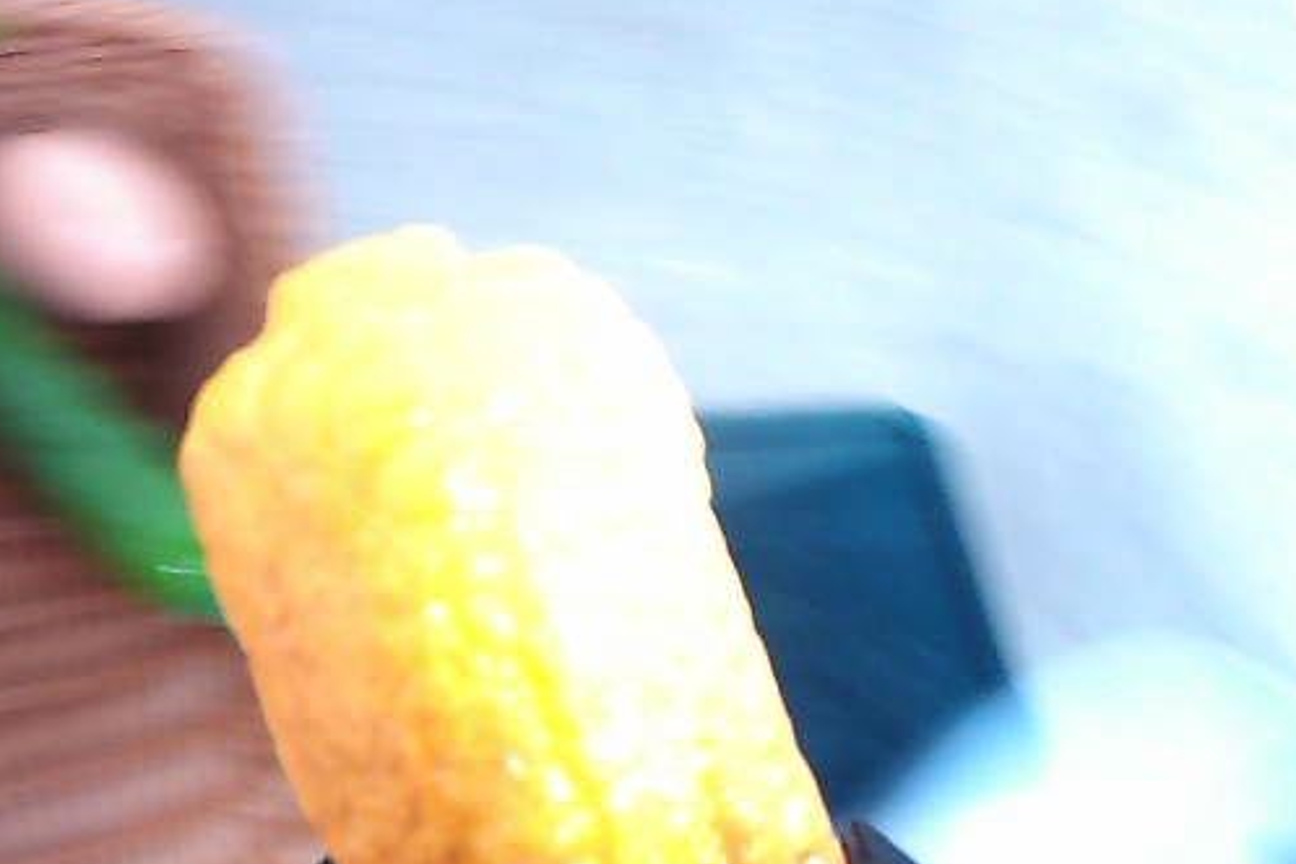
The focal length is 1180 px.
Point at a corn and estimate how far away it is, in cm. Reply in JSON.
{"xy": [526, 732], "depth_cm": 8.6}
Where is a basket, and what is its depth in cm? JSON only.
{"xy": [3, 732], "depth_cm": 29.9}
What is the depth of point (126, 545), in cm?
30.3
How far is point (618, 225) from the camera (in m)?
0.471
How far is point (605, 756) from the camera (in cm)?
8.7
